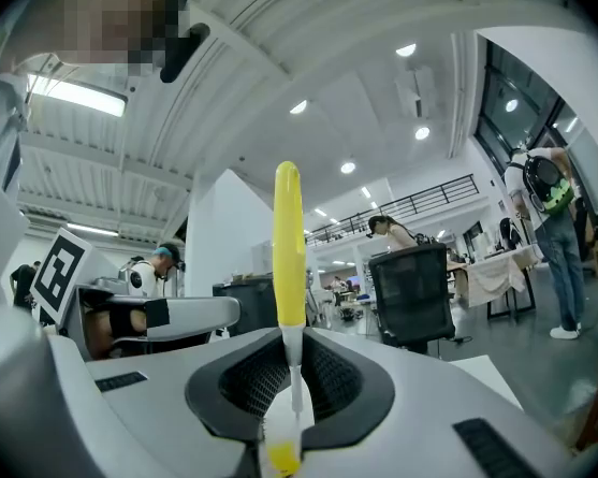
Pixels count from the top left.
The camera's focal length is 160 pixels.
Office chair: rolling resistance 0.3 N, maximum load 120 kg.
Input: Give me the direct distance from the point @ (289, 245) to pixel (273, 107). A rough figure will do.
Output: 1.6 m.
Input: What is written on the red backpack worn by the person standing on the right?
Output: The backpack on that person is black and bright green, not red, and no writing can be made out on it.
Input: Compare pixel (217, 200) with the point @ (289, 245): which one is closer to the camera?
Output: The point @ (289, 245).
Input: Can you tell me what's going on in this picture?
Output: A wide-angle view from a gripper shows a yellow-handled tool up close, with people, desks and an office chair in a large white workspace behind it.
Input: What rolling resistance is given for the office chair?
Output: The office chair's rolling resistance is given as 0.3 N.
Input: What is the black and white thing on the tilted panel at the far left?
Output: A square printed marker
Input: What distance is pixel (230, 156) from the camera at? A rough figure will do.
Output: 1.6 m.
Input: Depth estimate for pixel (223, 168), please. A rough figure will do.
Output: 1.8 m.
